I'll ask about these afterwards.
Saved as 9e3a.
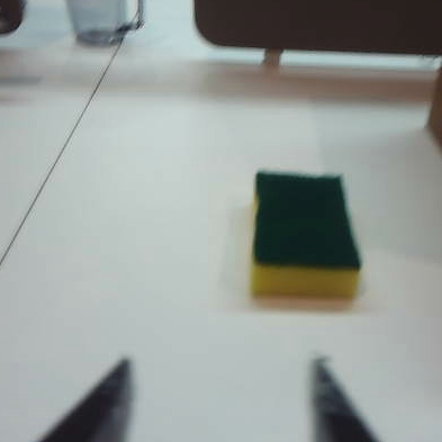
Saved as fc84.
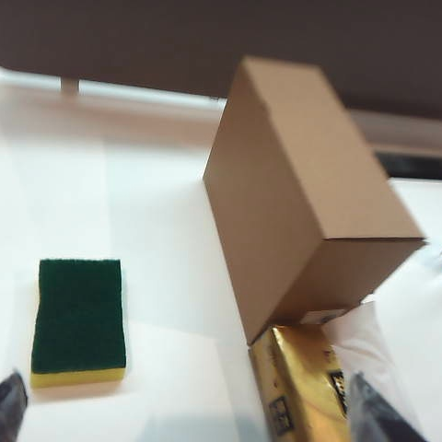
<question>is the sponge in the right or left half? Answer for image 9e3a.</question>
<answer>Right.</answer>
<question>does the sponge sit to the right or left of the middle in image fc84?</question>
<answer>Left.</answer>
